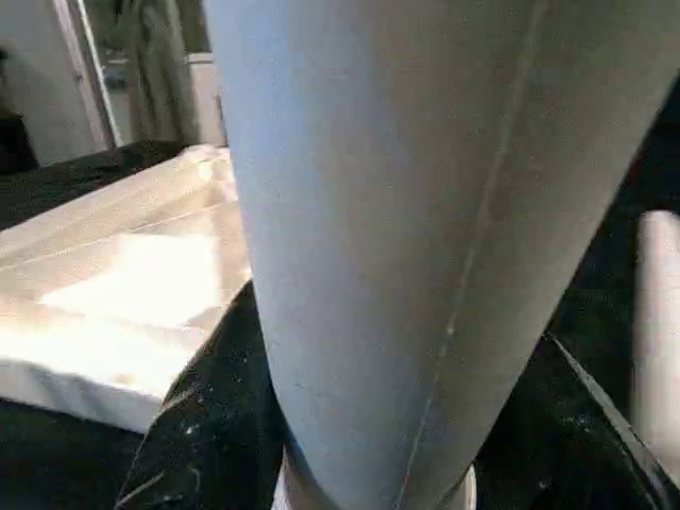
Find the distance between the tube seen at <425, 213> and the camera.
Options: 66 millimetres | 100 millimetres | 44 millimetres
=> 44 millimetres
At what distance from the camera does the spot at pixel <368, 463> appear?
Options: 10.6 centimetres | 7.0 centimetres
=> 7.0 centimetres
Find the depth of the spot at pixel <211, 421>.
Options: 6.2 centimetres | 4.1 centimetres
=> 6.2 centimetres
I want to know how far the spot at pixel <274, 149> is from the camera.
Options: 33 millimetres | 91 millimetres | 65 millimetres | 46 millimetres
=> 46 millimetres
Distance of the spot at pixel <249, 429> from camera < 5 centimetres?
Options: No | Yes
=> No
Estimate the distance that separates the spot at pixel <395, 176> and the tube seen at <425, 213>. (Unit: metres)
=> 0.005 metres
